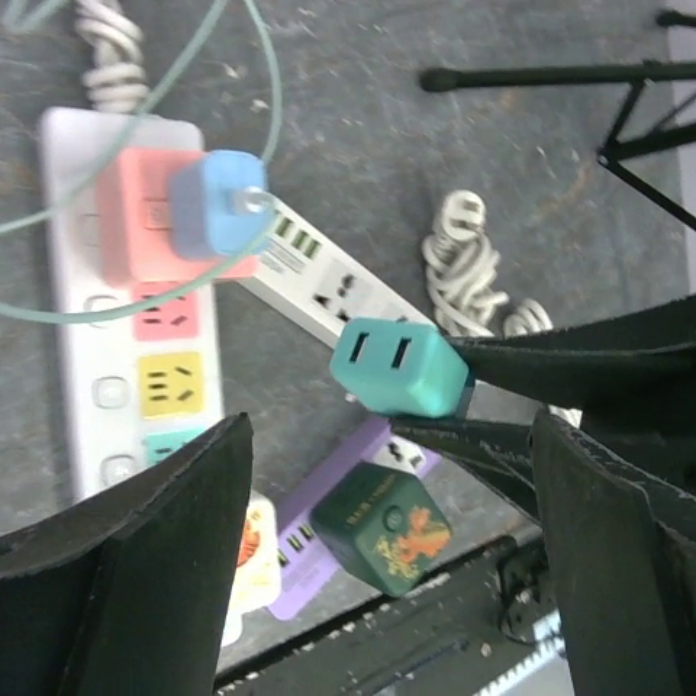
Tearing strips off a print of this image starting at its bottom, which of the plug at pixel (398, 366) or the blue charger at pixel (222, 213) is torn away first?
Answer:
The plug.
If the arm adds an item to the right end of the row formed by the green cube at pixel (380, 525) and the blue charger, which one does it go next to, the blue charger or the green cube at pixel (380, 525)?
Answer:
The green cube.
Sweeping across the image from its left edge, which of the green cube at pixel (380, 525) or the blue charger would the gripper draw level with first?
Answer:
The blue charger.
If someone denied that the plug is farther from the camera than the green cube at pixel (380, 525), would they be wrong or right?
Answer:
Right.
